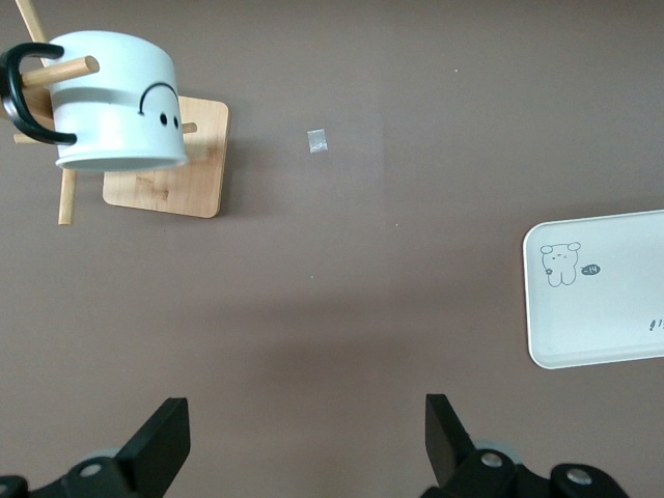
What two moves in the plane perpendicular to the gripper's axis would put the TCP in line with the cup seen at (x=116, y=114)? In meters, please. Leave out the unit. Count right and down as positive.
[-0.140, -0.148]
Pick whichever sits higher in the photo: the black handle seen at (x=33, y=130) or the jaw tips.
the black handle seen at (x=33, y=130)
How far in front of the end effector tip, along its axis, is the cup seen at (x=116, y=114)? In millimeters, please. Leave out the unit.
123
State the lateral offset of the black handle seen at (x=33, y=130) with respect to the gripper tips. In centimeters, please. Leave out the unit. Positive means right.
-17.8
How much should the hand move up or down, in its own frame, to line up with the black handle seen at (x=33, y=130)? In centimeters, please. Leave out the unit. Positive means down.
-13.1
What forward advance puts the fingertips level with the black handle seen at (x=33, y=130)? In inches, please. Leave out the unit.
3.8
